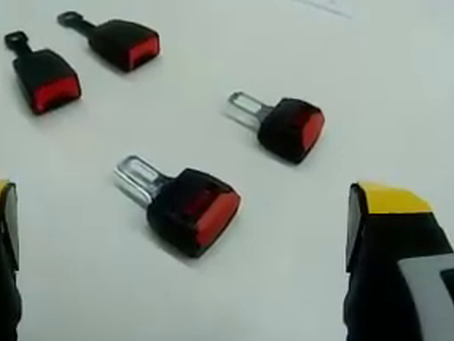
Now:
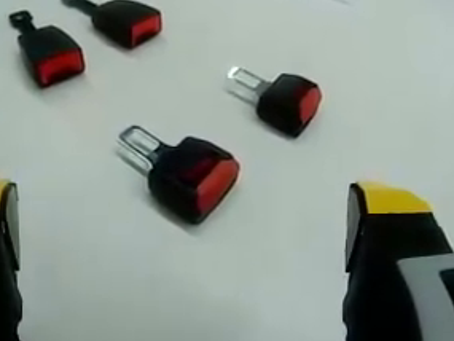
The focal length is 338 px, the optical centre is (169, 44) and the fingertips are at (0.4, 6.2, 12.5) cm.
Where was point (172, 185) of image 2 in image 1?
[172, 220]
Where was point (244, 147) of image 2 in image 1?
[245, 176]
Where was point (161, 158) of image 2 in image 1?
[161, 191]
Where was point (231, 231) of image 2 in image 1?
[232, 263]
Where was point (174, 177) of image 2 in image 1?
[174, 212]
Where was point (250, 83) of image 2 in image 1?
[251, 108]
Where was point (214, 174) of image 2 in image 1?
[214, 208]
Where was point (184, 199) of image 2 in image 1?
[184, 234]
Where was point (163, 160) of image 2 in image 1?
[162, 193]
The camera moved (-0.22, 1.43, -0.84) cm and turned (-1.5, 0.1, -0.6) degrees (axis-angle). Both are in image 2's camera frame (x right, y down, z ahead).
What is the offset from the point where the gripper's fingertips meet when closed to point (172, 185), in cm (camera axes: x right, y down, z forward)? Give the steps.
Match in image 1: (172, 220)
Lens distortion: too large to triangulate
Depth ≈ 19.7 cm
Right of the camera ≈ 0.2 cm
Down from the camera ≈ 8.8 cm
From the fingertips = (right, down, depth) − fingertips = (0.2, 8.8, 19.7) − (0.4, 6.2, 12.5) = (-0.2, 2.6, 7.2) cm
Would the fingertips close on that exact spot? no
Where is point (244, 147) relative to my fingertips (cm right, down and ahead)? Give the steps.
Match in image 1: (245, 176)
Lens distortion: too large to triangulate
Depth ≈ 25.6 cm
Right of the camera ≈ 6.0 cm
Down from the camera ≈ 8.2 cm
From the fingertips = (right, down, depth) − fingertips = (6.0, 8.2, 25.6) − (0.4, 6.2, 12.5) = (5.6, 2.0, 13.1) cm
Would the fingertips close on that exact spot? no
